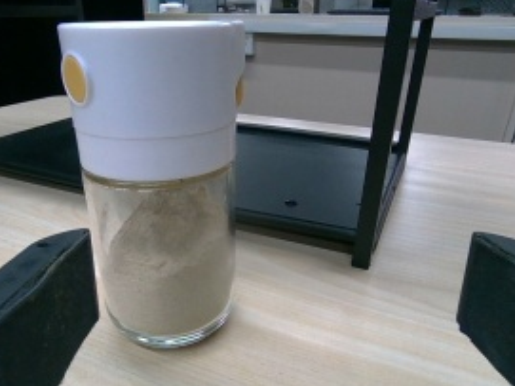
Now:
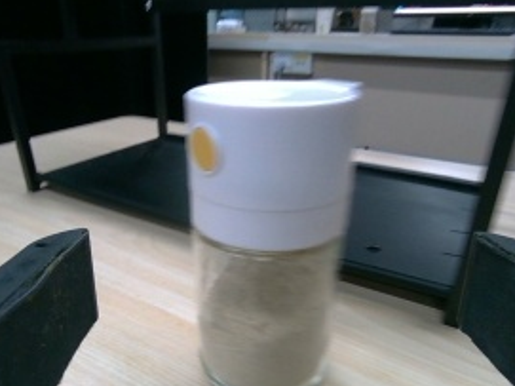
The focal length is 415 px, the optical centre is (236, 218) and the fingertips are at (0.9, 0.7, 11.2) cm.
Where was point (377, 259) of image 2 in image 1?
[293, 211]
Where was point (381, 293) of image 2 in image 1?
[297, 244]
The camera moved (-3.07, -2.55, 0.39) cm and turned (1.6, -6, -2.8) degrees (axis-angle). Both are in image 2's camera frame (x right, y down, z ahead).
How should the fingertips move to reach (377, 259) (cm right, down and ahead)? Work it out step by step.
In image 1: (293, 211)
Lens distortion: small
With the camera's turn undone = (293, 211) rotated by (-1.6, 6, 2.8) degrees = (338, 226)
Parallax in x = 338 - 377 = -39 px
Pixels from centre = 338 - 236 = 102 px
Depth = (focal length * move right - pixels from centre * move ahead) / parallax = (415 * (-3.07) - 102 * 0.39) / (-39) = (-1274.05 - 39.78) / (-39) = -1313.83 / (-39) = 33.7 cm
Right of the camera = (x - centre x) * depth / focal length = (377 - 236) * 33.7 / 415 = 11.4 cm
Down from the camera = (y - centre y) * depth / focal length = (259 - 218) * 33.7 / 415 = 3.3 cm
Offset = (right, down, depth) - fingertips = (11.4, 3.3, 33.7) - (0.9, 0.7, 11.2) = (10.5, 2.6, 22.5) cm
Between the fingers? no
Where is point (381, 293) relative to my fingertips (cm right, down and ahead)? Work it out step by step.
In image 1: (297, 244)
Lens distortion: small
With the camera's turn undone = (297, 244) rotated by (-1.6, 6, 2.8) degrees = (341, 260)
Parallax in x = 341 - 381 = -40 px
Pixels from centre = 341 - 236 = 105 px
Depth = (focal length * move right - pixels from centre * move ahead) / parallax = (415 * (-3.07) - 105 * 0.39) / (-40) = (-1274.05 - 40.95) / (-40) = -1315 / (-40) = 32.9 cm
Right of the camera = (x - centre x) * depth / focal length = (381 - 236) * 32.9 / 415 = 11.5 cm
Down from the camera = (y - centre y) * depth / focal length = (293 - 218) * 32.9 / 415 = 5.9 cm
Offset = (right, down, depth) - fingertips = (11.5, 5.9, 32.9) - (0.9, 0.7, 11.2) = (10.6, 5.2, 21.7) cm
Between the fingers? no
